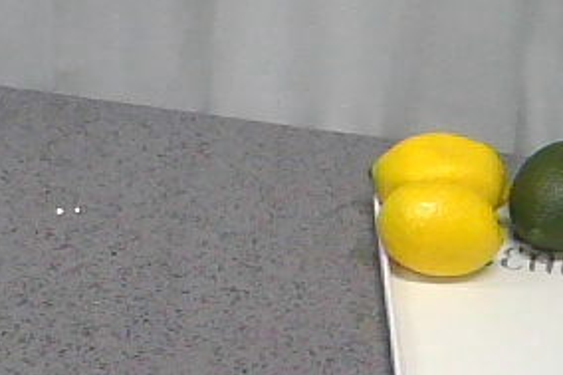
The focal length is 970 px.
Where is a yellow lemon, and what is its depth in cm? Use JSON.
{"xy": [437, 227], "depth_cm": 57.9}
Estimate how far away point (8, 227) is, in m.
0.607
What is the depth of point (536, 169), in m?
0.636
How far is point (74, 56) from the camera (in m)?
0.756
